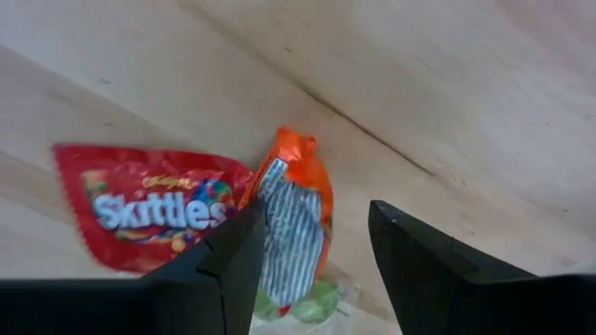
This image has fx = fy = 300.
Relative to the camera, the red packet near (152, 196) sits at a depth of 4.4 inches.
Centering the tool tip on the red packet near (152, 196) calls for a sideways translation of 2.5 inches to the left.
